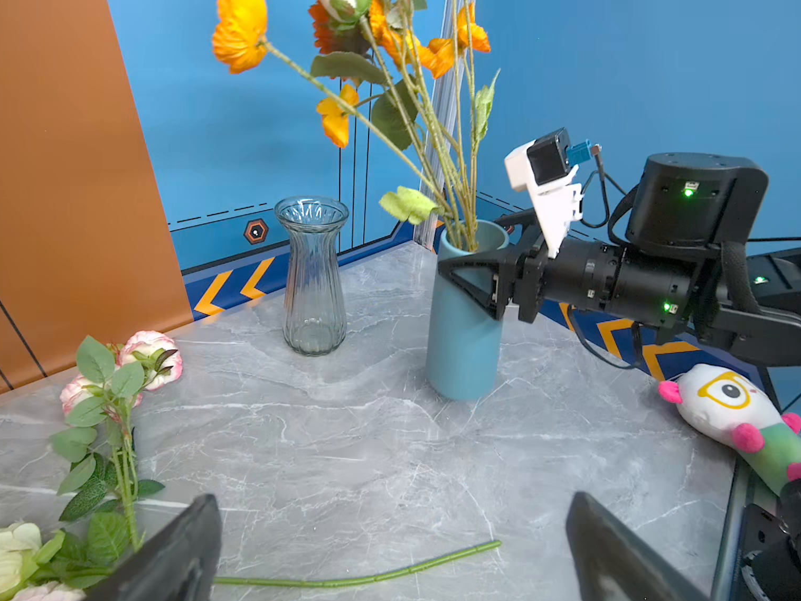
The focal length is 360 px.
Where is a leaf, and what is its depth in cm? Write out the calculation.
Location: (339, 64)
Opposite edges: (312, 62), (381, 70)
Apparent size = √((381 - 312)² + (70 - 62)²) = 69 px
Real size ≈ 5.7 cm
Distance from the camera = focal length × real size / apparent size = 360 × 5.7 / 69 = 29.7 cm
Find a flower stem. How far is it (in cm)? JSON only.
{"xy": [494, 544], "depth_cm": 38.2}
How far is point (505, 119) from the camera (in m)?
0.73
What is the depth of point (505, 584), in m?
0.36
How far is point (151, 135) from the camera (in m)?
0.47
